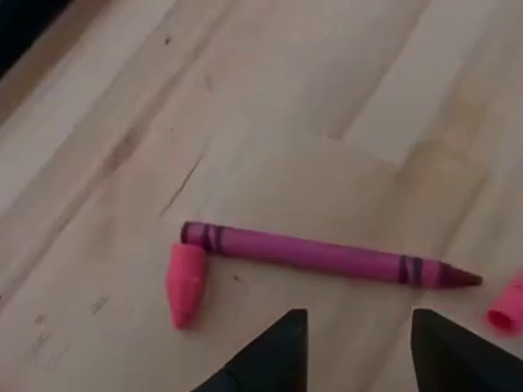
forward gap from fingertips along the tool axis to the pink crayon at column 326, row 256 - 31 millimetres.
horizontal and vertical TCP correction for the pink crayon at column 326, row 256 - Left by 10 millimetres, up by 7 millimetres.
